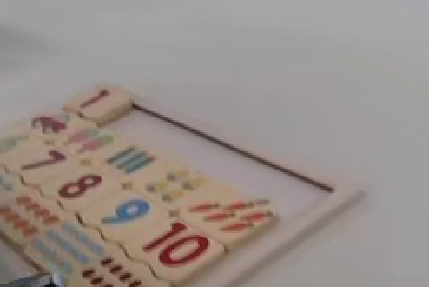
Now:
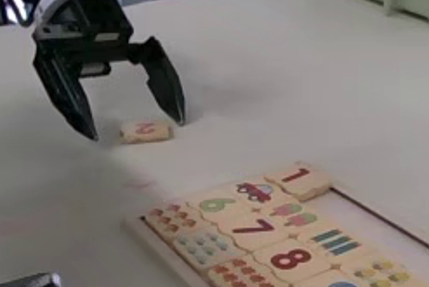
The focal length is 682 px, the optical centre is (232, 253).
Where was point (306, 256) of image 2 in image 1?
[97, 180]
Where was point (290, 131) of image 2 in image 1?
[98, 54]
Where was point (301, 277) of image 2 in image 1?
[88, 203]
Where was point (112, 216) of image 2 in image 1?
out of view
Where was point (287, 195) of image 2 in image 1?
[84, 121]
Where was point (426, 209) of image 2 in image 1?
[232, 109]
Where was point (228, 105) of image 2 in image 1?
[34, 38]
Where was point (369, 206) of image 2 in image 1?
[172, 116]
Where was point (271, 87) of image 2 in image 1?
[83, 13]
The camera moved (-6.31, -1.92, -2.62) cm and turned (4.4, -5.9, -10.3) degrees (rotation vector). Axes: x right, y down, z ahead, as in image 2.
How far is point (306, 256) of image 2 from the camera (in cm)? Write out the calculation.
Same point in image 1: (97, 180)
Lens distortion: small
Corrected for the turn = (97, 180) rotated by (-4.4, 5.9, 10.3) degrees = (179, 217)
Disparity in x = 179 - 306 = -127 px
Pixels from centre = 179 - 232 = -53 px
Depth = (focal length * move right - pixels from centre * move ahead) / disparity = (682 * (-6.31) - (-53) * (-2.62)) / (-127) = (-4303.42 - 138.86) / (-127) = -4442.28 / (-127) = 35.0 cm
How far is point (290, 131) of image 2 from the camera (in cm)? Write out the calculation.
Same point in image 1: (98, 54)
Lens distortion: small
Corrected for the turn = (98, 54) rotated by (-4.4, 5.9, 10.3) degrees = (203, 98)
Disparity in x = 203 - 290 = -87 px
Pixels from centre = 203 - 232 = -29 px
Depth = (focal length * move right - pixels from centre * move ahead) / disparity = (682 * (-6.31) - (-29) * (-2.62)) / (-87) = (-4303.42 - 75.98) / (-87) = -4379.4 / (-87) = 50.3 cm
